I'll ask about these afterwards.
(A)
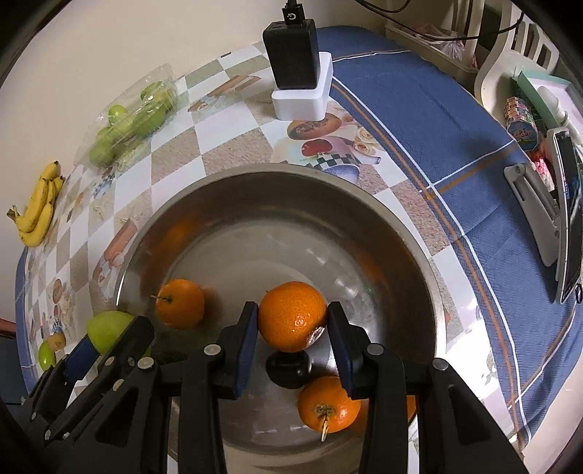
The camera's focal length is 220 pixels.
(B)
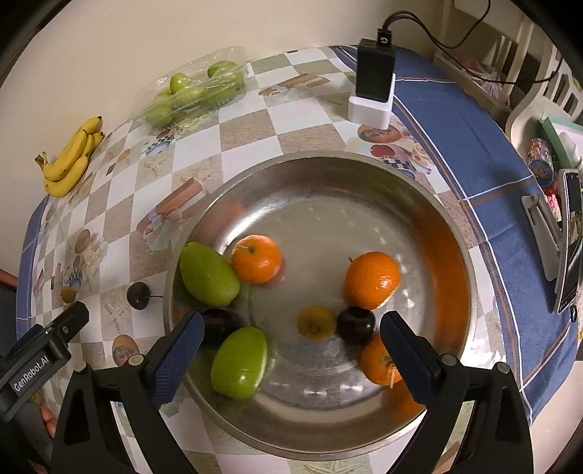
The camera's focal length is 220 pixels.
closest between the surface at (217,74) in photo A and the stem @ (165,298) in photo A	the stem @ (165,298) in photo A
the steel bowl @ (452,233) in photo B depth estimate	13.5 centimetres
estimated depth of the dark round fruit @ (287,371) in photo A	11.5 centimetres
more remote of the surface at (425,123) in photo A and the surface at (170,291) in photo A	the surface at (425,123) in photo A
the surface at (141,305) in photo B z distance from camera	17.6 centimetres
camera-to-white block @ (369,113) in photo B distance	19.9 centimetres
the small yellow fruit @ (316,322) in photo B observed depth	14.0 centimetres
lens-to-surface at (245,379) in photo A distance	7.3 centimetres
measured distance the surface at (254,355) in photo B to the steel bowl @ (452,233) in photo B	16.5 centimetres
